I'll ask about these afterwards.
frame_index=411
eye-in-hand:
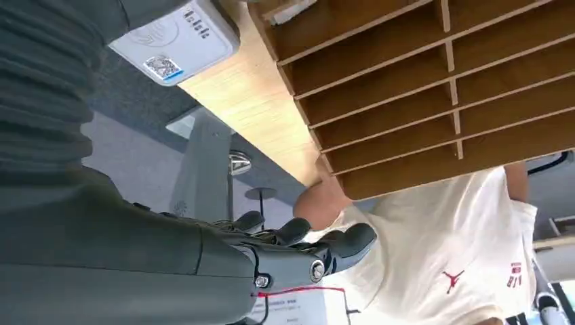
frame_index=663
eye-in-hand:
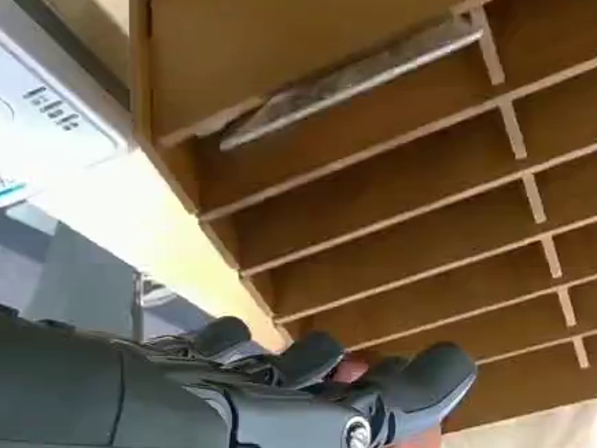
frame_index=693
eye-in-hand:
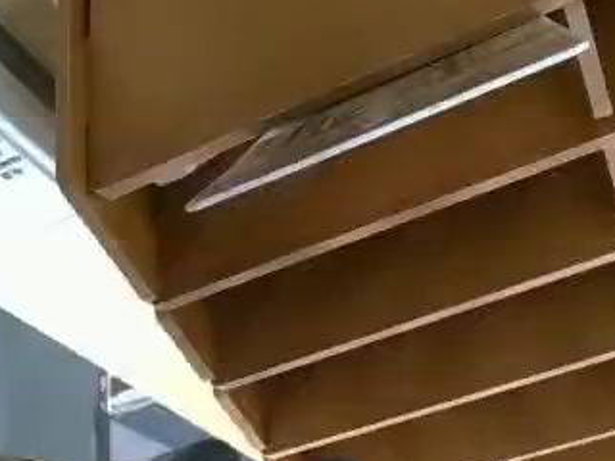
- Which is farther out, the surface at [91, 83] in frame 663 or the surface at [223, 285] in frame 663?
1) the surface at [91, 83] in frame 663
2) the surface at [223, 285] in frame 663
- 2
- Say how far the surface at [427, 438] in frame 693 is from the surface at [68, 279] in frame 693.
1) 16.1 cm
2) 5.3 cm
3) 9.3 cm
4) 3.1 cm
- 1
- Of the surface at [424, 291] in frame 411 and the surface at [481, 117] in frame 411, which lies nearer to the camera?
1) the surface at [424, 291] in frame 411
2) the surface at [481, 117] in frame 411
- 2
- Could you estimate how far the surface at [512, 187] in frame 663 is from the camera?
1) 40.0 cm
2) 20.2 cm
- 2
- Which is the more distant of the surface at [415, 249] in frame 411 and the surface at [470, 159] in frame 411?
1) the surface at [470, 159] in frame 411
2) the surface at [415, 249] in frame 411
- 2
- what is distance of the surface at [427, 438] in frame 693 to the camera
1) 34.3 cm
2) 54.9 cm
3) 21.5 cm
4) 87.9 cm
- 3
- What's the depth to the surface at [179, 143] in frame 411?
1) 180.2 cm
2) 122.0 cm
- 1
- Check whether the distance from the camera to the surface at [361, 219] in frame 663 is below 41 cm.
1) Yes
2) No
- 1
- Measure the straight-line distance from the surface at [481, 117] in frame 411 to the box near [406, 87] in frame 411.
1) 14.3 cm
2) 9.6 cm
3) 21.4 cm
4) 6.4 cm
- 4
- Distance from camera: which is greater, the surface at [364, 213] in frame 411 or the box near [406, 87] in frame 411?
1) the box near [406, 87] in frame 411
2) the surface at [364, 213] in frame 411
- 2
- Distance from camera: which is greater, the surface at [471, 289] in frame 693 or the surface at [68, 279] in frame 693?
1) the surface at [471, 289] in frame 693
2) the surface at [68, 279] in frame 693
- 2
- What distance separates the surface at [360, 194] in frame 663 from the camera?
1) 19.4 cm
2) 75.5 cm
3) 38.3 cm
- 1
